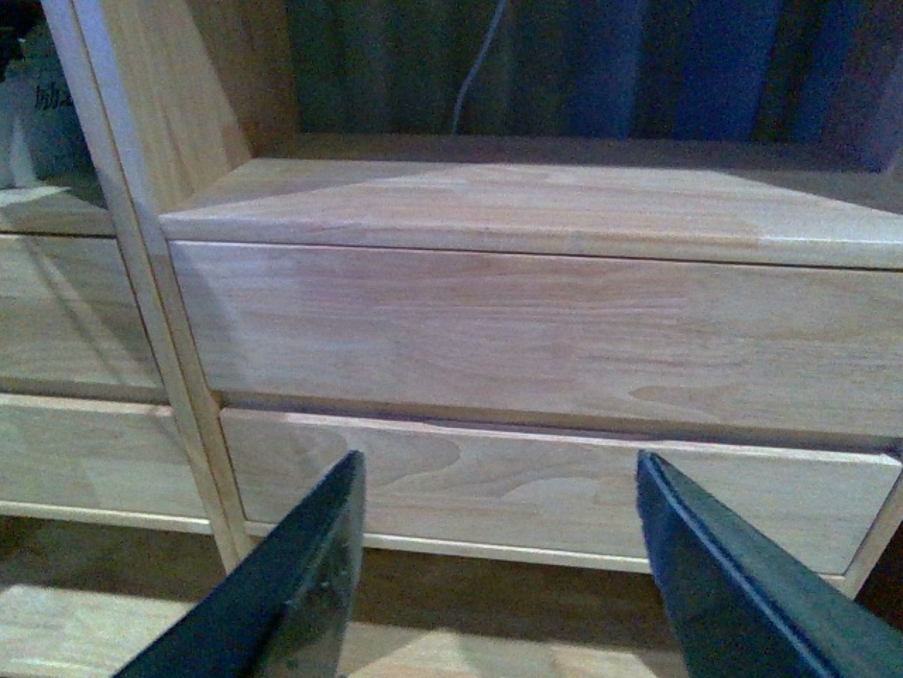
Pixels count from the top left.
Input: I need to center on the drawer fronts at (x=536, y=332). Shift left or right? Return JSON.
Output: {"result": "right"}
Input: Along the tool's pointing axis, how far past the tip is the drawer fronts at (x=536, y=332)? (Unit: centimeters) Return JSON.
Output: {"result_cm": 27.0}
